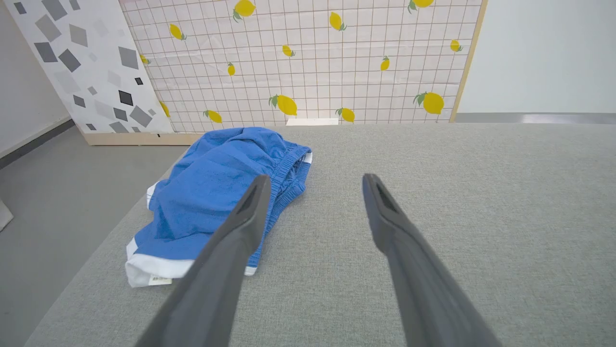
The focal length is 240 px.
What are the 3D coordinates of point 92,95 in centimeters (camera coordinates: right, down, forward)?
(-98.2, -31.3, 103.5)

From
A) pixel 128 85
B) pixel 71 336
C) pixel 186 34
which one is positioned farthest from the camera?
pixel 128 85

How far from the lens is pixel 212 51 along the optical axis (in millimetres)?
873

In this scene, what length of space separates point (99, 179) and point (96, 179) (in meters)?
0.019

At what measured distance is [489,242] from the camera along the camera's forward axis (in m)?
0.234

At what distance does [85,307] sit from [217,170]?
0.194m

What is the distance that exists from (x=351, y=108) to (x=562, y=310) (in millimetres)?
849

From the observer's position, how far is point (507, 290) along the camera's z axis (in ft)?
0.650

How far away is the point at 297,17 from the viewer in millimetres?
783

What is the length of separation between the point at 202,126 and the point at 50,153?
0.983 metres

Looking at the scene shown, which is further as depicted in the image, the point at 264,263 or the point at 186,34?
the point at 186,34

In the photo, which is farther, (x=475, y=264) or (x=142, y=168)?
(x=142, y=168)

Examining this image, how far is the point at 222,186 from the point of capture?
25.3 centimetres

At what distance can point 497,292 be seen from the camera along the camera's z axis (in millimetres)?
198

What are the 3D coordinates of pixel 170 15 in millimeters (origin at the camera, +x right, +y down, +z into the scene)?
(-484, -525, 810)

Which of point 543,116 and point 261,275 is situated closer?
point 261,275

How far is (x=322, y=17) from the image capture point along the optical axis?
2.549ft

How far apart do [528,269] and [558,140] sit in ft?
0.994

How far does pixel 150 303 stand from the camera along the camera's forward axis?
0.723 feet

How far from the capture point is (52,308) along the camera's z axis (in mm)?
236

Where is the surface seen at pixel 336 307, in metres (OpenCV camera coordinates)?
(0.026, 0.126, 0.203)

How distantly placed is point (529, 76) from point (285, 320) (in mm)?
1343

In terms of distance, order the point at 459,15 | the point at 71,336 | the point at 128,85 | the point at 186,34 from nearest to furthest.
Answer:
the point at 71,336 → the point at 459,15 → the point at 186,34 → the point at 128,85
